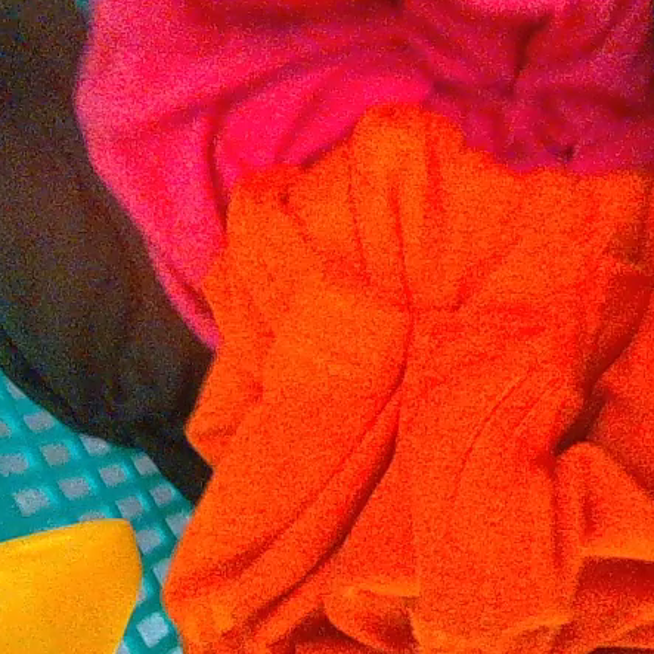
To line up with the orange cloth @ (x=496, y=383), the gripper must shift right.
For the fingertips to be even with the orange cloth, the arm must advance 3.7 centimetres.
